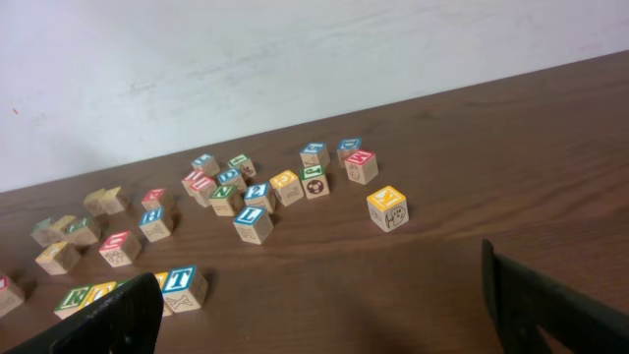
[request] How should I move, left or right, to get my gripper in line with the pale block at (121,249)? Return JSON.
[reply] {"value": "left"}
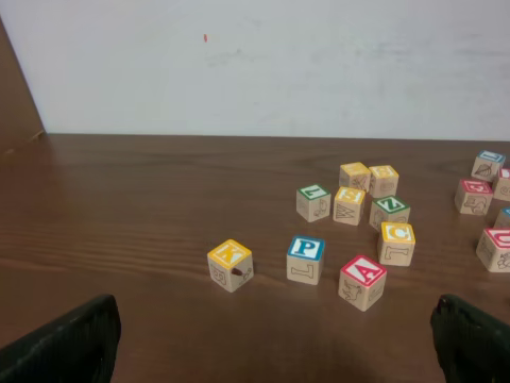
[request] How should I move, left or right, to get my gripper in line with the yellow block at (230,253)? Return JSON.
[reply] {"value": "left"}
